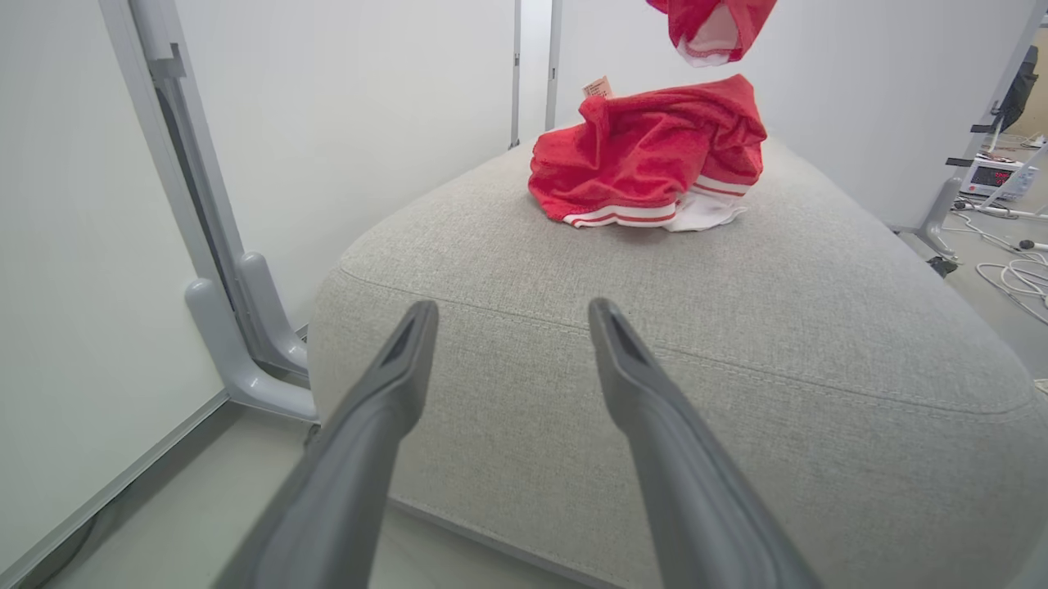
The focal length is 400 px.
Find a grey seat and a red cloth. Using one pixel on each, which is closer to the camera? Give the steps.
Grey seat: pixel (860, 391), depth ≈ 22.0 cm
Red cloth: pixel (664, 144), depth ≈ 30.1 cm
Comparison: 22.0 < 30.1
Answer: grey seat
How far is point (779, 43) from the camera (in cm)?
105.3
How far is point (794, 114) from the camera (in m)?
1.13
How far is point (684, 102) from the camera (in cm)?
30.1
